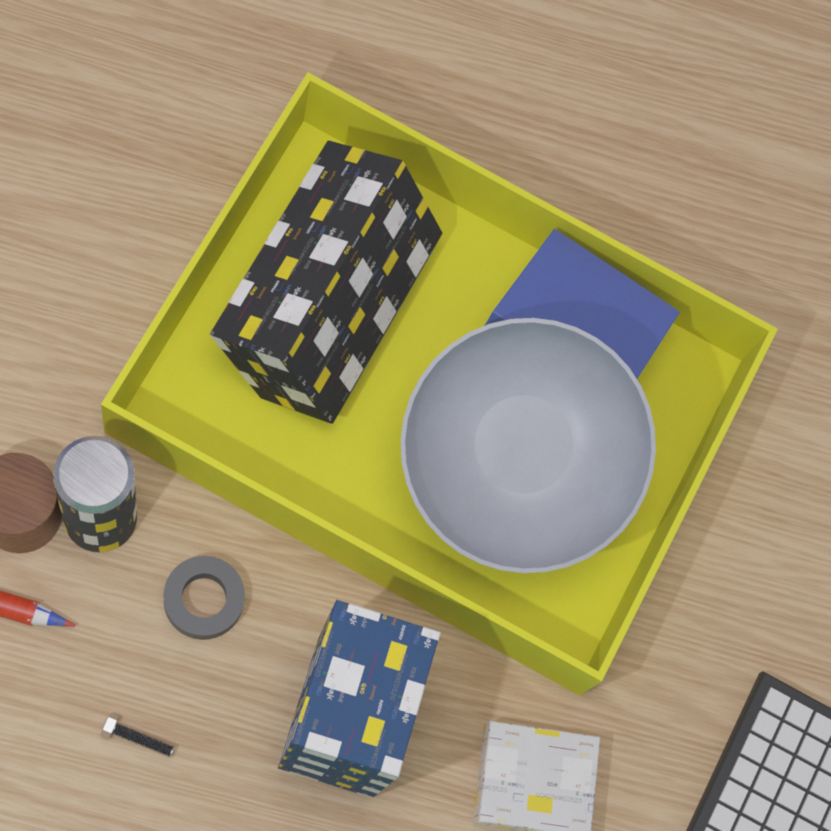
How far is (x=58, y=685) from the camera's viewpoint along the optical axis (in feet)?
4.41

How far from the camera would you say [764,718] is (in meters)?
1.38

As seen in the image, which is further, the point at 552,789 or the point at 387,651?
the point at 552,789

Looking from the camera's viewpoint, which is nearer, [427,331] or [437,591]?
[437,591]

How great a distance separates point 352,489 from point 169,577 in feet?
0.50

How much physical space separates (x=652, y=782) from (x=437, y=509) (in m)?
0.26

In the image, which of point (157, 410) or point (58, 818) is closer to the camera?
point (58, 818)

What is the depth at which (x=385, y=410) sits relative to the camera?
1.43m

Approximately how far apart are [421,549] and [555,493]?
112 mm

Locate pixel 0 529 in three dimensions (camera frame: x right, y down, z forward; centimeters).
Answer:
(-28.7, 7.9, 130.7)

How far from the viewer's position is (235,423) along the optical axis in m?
1.41

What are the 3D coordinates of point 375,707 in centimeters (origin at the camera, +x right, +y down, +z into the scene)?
(-2.6, 18.6, 120.5)

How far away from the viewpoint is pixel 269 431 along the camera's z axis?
1.41 meters

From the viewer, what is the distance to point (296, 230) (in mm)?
1361

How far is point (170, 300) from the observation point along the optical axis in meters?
1.35

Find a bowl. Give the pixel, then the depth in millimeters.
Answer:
(528, 445), 1366 millimeters

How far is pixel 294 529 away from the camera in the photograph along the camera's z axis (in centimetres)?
137.2

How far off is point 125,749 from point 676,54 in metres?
0.71
